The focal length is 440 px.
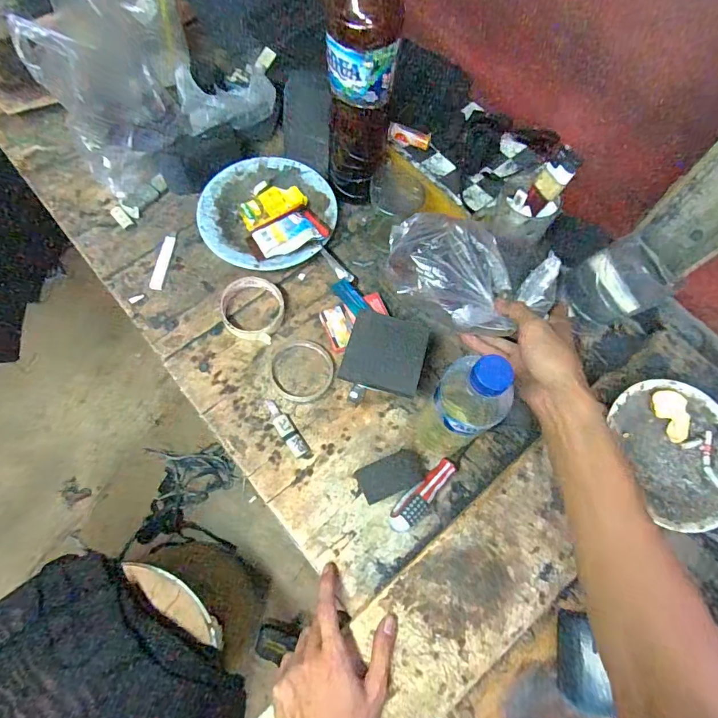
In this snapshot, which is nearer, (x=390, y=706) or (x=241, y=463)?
(x=390, y=706)

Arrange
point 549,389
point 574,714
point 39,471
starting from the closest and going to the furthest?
point 549,389 → point 574,714 → point 39,471

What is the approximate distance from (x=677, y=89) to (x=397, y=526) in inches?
23.70

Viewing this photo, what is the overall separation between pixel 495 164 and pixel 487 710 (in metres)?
0.700

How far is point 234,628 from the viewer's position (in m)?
1.206

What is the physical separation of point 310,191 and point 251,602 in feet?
3.673

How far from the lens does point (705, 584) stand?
511mm

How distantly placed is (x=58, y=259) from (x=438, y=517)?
1590mm

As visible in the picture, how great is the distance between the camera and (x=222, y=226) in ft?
2.073

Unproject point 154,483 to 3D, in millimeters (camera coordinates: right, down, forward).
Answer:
(-651, 395, 1389)

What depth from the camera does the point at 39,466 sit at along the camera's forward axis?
1.269 m

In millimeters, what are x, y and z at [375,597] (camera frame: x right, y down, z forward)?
(18, 261, 479)

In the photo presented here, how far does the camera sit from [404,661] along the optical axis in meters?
0.454

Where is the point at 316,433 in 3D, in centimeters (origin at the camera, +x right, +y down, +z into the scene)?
(-5.4, 9.4, 55.3)

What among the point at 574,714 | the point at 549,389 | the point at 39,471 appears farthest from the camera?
the point at 39,471

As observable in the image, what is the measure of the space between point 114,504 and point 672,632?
142.4 centimetres

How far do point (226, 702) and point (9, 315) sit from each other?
1.398 m

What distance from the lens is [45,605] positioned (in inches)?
30.24

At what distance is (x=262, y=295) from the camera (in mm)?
615

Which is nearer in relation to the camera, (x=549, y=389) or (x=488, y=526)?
(x=549, y=389)

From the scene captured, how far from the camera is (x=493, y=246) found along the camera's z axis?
47.3cm

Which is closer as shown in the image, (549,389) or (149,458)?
(549,389)

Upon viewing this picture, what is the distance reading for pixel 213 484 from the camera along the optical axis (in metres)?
1.322
